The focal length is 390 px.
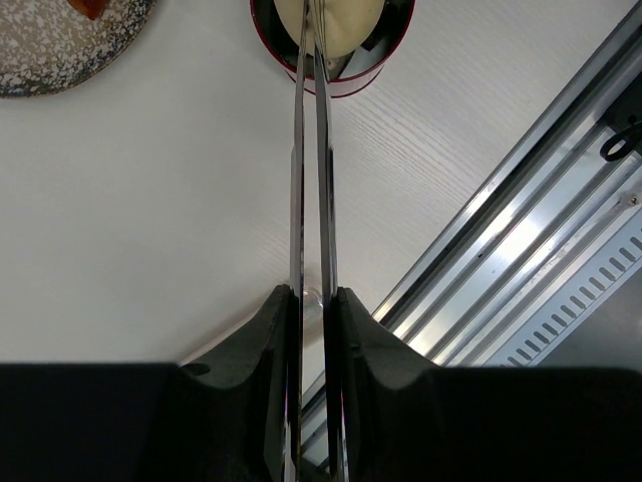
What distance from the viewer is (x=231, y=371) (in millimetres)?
71

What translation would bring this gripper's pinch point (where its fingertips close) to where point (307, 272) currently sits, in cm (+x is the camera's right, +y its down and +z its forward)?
(-1.1, 0.5, 19.2)

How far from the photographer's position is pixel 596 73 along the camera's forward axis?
0.294 metres

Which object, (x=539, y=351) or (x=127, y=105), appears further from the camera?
(x=539, y=351)

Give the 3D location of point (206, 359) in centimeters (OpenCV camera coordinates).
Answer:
(-2.4, 2.4, 8.0)

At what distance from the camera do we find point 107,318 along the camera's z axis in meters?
0.365

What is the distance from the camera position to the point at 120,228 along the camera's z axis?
0.339 m

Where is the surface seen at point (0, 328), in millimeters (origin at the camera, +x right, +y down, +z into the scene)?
(-310, 81, 372)

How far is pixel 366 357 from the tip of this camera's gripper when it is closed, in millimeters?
69

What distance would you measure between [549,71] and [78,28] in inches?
13.92

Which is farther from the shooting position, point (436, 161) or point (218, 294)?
point (218, 294)

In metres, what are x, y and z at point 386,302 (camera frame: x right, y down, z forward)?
(0.058, 0.052, 0.351)

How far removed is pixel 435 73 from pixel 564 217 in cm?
15.9

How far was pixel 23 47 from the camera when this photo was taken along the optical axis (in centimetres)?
29.2

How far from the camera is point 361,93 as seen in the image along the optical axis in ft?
0.988

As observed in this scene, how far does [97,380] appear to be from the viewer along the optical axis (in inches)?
1.31

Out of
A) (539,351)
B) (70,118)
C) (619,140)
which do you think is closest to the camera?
(619,140)

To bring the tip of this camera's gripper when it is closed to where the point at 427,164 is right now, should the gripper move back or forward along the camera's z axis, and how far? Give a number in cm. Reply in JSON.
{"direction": "forward", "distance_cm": 16.6}

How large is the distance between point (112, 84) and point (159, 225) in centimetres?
11.7

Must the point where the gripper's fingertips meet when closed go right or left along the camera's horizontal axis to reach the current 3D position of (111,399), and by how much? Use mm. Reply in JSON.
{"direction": "left", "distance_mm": 16}

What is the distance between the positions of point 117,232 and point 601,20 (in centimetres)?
41.5

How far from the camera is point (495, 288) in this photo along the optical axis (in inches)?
13.44

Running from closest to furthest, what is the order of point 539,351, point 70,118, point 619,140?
point 619,140
point 70,118
point 539,351

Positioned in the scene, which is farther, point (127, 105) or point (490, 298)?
point (490, 298)

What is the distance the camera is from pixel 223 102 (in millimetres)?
307

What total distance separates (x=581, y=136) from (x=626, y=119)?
30 millimetres

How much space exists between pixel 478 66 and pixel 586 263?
0.620 ft
